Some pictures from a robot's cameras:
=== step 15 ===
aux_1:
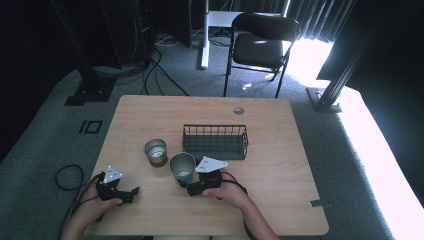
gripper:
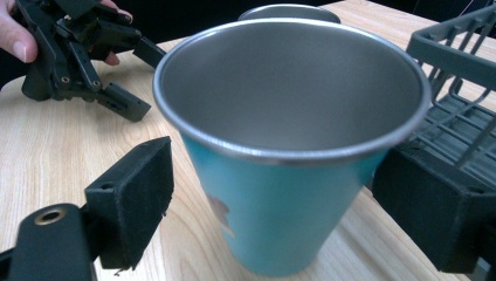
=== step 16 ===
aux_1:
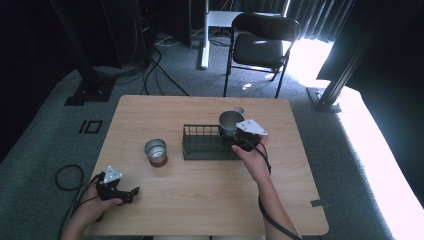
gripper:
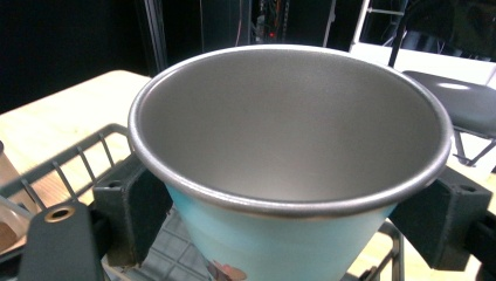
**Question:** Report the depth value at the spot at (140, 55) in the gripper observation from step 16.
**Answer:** roughly 1442 mm

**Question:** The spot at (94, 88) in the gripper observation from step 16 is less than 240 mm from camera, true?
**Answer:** no

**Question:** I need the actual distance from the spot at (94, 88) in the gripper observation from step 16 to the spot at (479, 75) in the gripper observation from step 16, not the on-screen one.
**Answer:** roughly 1746 mm

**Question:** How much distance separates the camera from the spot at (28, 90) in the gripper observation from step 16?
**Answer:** roughly 1029 mm

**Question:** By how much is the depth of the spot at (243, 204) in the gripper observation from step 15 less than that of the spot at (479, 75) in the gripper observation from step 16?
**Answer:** 1240 mm

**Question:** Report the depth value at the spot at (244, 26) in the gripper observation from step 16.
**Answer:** roughly 1394 mm

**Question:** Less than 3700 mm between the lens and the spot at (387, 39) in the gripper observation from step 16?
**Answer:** yes

